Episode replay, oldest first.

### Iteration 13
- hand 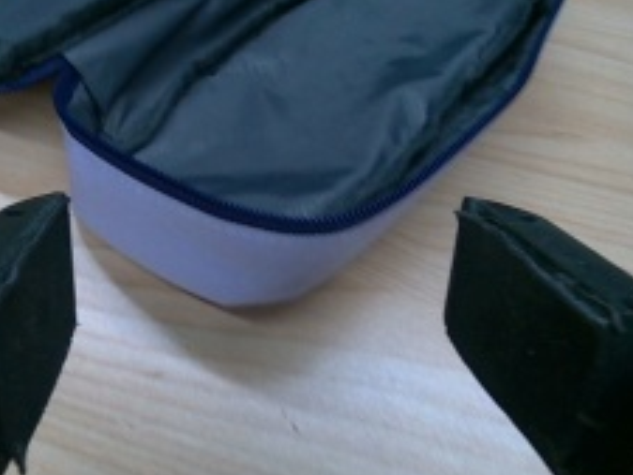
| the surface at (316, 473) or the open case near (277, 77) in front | The surface at (316, 473) |
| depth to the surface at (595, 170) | 246 mm |
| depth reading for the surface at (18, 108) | 227 mm |

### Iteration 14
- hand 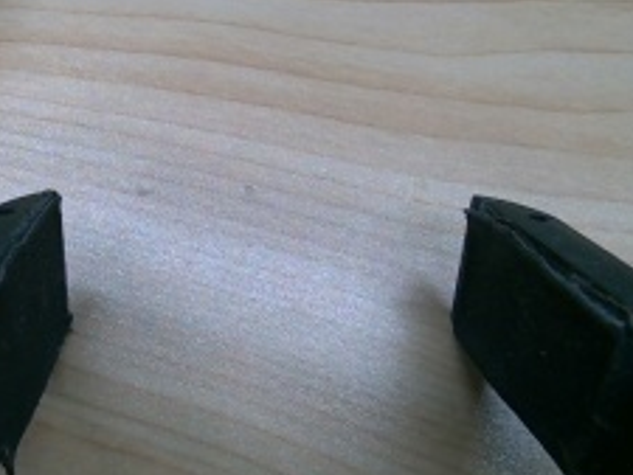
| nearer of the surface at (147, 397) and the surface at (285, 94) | The surface at (147, 397) |
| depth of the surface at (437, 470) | 99 mm |
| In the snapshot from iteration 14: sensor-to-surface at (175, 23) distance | 132 mm |
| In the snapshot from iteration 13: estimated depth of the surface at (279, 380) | 183 mm |
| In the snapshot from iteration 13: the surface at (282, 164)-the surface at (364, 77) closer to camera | The surface at (282, 164) |
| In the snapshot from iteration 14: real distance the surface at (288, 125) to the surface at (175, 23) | 37 mm |
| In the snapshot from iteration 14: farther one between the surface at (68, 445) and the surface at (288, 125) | The surface at (288, 125) |
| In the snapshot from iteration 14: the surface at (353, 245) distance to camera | 114 mm |
